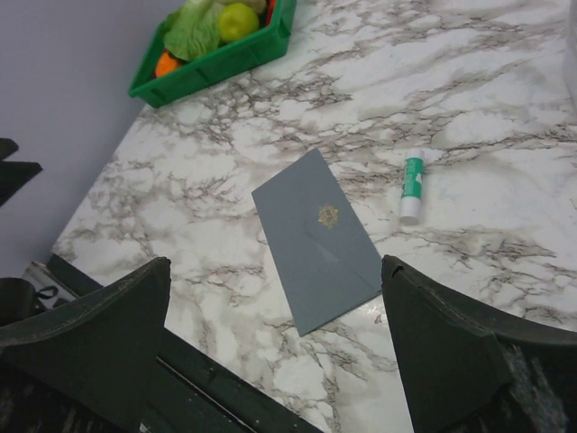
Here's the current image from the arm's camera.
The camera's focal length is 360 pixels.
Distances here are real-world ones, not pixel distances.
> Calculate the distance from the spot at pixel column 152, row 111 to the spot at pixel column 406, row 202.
It's about 643 millimeters.
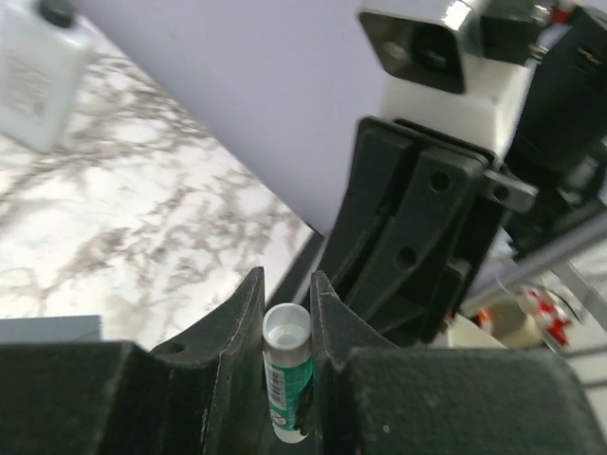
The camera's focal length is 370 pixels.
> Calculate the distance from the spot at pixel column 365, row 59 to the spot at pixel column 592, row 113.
It's about 503 millimeters.
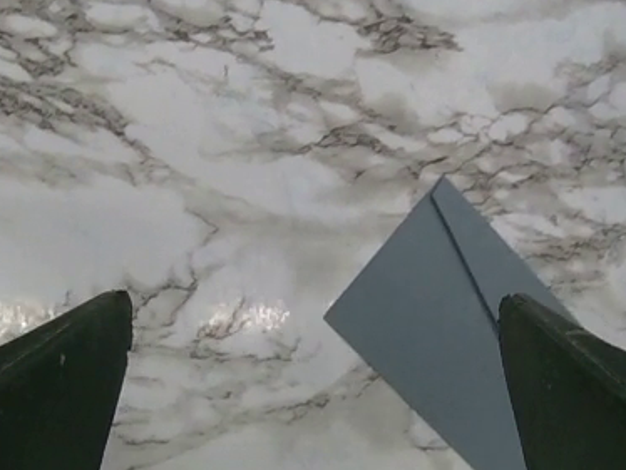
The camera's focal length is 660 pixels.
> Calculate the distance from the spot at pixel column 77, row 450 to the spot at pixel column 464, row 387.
It's about 252 millimeters.
